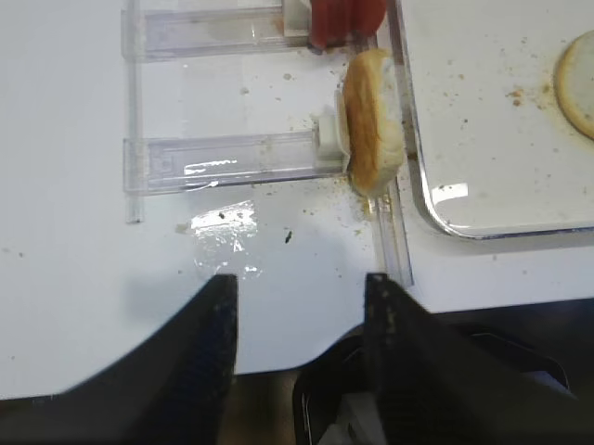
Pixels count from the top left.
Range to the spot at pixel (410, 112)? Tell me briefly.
0.330 meters or so.
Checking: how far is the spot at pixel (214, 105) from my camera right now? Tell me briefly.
Roughly 0.330 meters.
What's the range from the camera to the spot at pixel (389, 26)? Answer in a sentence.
I'd estimate 0.344 meters.
